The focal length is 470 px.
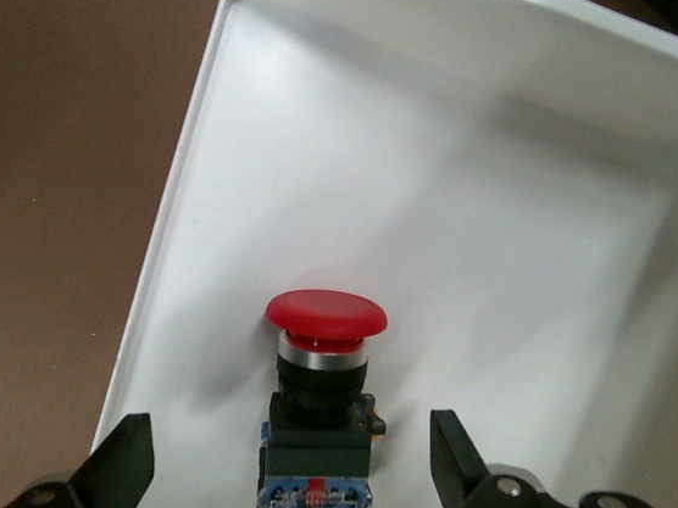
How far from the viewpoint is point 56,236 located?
11.83 inches

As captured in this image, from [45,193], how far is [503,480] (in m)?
0.308

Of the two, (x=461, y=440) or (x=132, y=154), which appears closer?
(x=461, y=440)

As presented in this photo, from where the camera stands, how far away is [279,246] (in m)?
0.163

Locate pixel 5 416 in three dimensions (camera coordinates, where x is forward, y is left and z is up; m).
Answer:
(0.314, 0.229, -0.111)

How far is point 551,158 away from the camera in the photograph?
171 millimetres

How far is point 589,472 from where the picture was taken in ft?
0.621

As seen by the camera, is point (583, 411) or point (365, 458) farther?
point (583, 411)

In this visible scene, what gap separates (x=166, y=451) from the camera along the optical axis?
168 mm

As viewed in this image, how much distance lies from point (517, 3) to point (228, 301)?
122mm

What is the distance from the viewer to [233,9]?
0.150m

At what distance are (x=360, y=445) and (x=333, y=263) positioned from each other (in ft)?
0.197

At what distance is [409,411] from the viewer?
0.590ft

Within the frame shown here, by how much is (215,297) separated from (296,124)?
0.065 m

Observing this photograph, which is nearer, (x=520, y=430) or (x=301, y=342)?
(x=301, y=342)

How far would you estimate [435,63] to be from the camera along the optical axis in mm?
160

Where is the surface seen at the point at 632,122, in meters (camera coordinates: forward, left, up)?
(0.160, -0.099, 0.044)

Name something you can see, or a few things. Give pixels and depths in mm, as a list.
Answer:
- button [322, 412]: 144 mm
